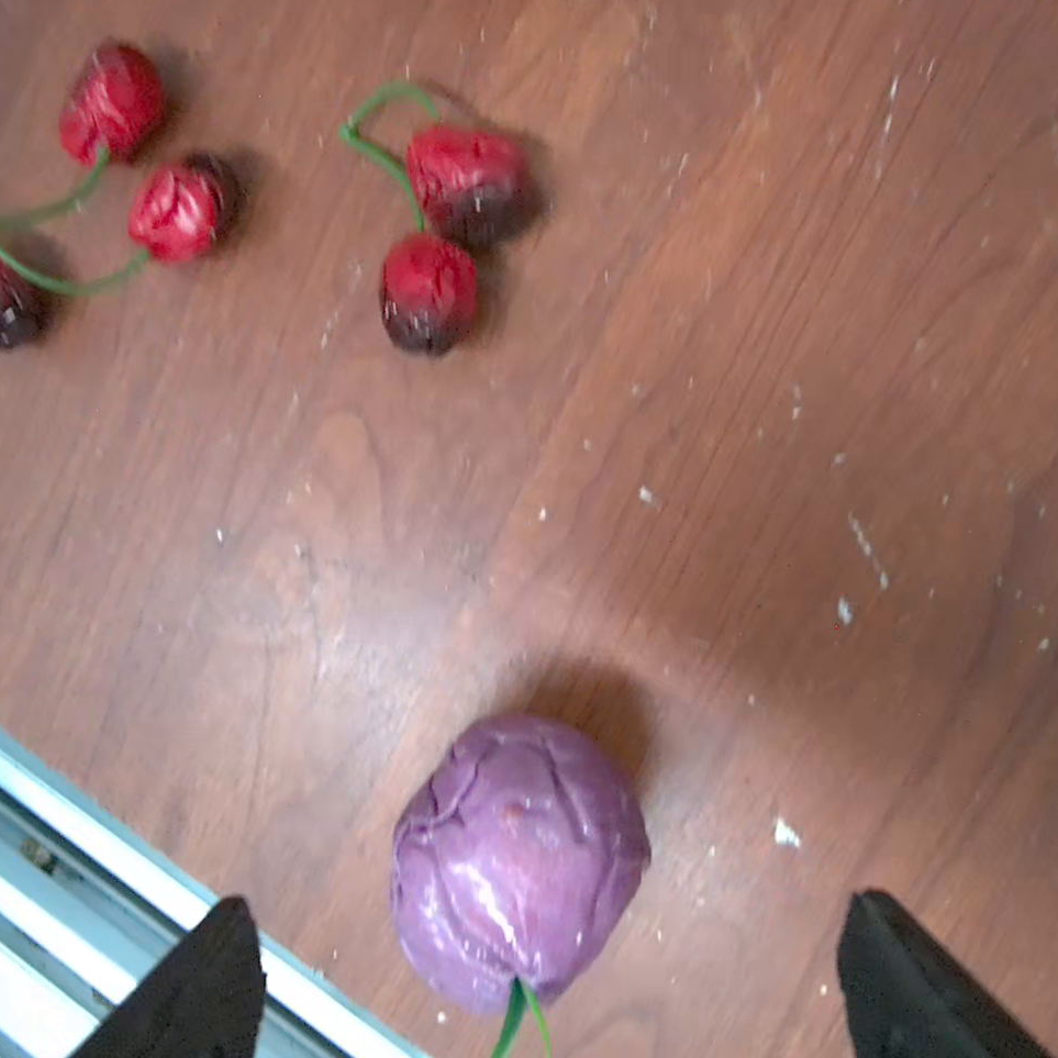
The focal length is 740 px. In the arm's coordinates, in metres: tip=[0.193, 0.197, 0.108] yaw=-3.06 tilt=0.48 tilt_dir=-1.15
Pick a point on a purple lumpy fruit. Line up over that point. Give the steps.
Purple lumpy fruit: at (523, 848)
Going straight down, the gripper lands at: (601, 743)
Offset right in the picture ~ -0.013 m
Offset up in the picture ~ -0.015 m
Picture right, in the arm's axes = (cos(yaw), sin(yaw)) = (cos(-3.06), sin(-3.06)) = (-0.997, -0.082)
Picture up, in the arm's axes = (-sin(yaw), cos(yaw)) = (0.082, -0.997)
Move = offset right * picture right + offset up * picture up = -0.013 * (-0.997, -0.082) + (-0.015) * (0.082, -0.997) = (0.012, 0.016) m
New position = tip + move = (0.193, 0.197) + (0.012, 0.016) = (0.205, 0.213) m
Distance to move = sqrt(0.012**2 + 0.016**2) = 0.02000 m
Lined up before the move (within 0.02 m)? 0.02000 >= 0.02, so no
